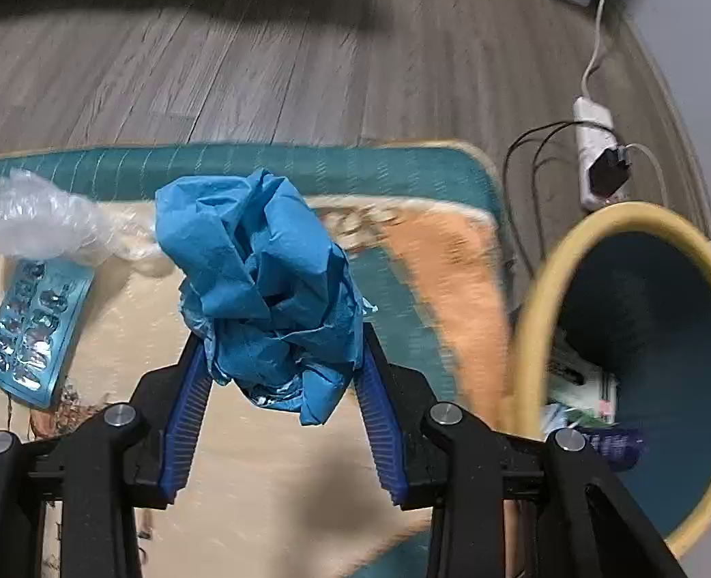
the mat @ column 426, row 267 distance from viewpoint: 24.4 centimeters.
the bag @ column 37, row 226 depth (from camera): 18.6 centimeters.
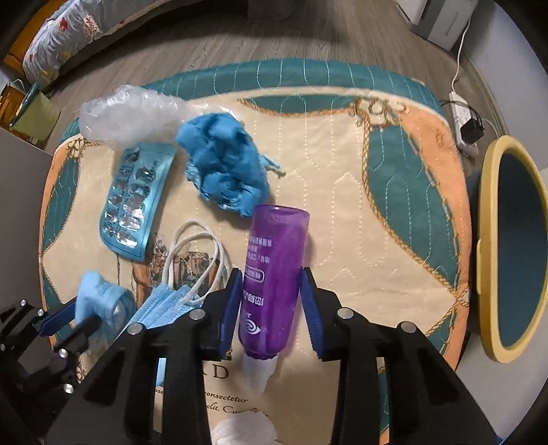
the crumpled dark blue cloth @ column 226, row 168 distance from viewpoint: 11.9 centimeters.
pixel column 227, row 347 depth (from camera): 6.7 centimeters.
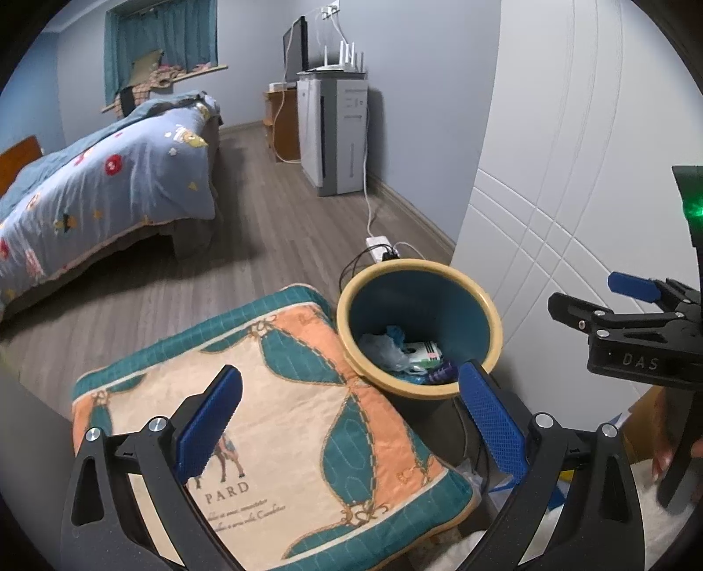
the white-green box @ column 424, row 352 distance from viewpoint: 54.3 centimeters.
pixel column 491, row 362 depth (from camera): 33.4 centimeters.
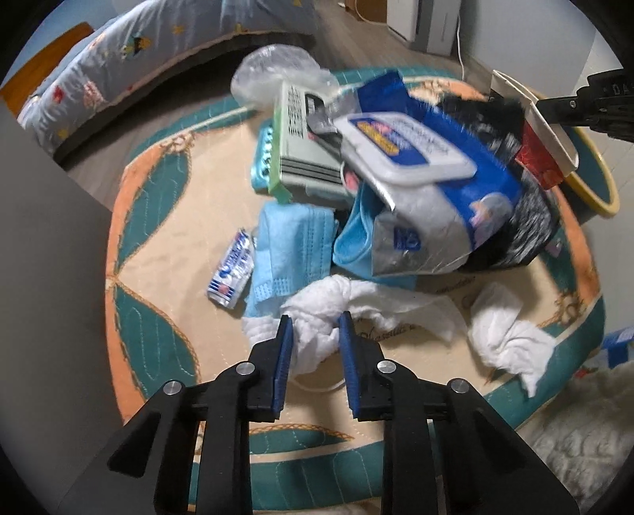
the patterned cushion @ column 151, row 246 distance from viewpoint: 19.4 centimeters.
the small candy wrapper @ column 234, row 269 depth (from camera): 16.8 centimeters.
